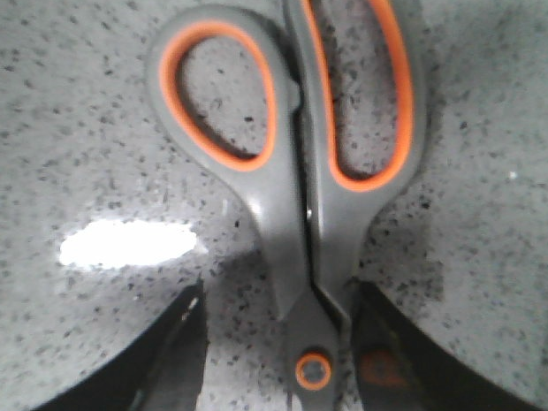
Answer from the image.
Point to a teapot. No teapot visible
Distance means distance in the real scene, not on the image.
Find the distance between point (x=150, y=86) and point (x=498, y=352). A rough figure will do. Spell it out. Fourteen centimetres
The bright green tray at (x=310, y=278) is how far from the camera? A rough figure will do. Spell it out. Not in this picture
Measured from the camera, is the scissors at (x=298, y=198) farther than point (x=140, y=384)? Yes
Would you say point (x=392, y=403) or point (x=510, y=43) is farther from the camera? Point (x=510, y=43)
